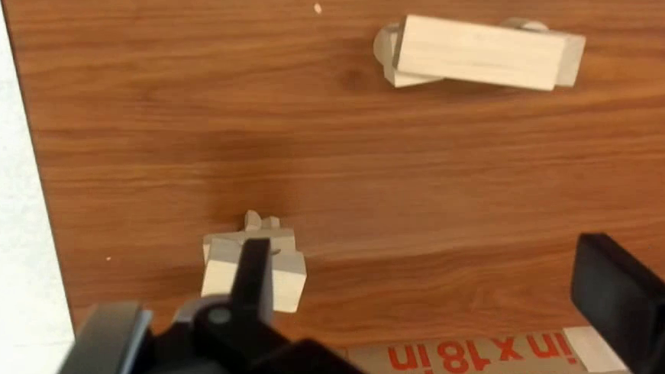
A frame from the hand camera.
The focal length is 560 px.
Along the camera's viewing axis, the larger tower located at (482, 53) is 30 centimeters out.
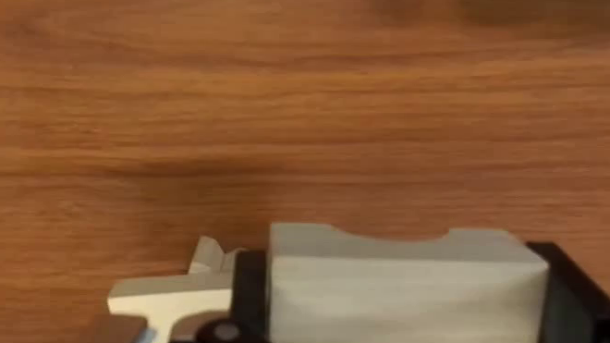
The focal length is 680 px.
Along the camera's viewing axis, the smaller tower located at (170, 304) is 22 centimeters out.
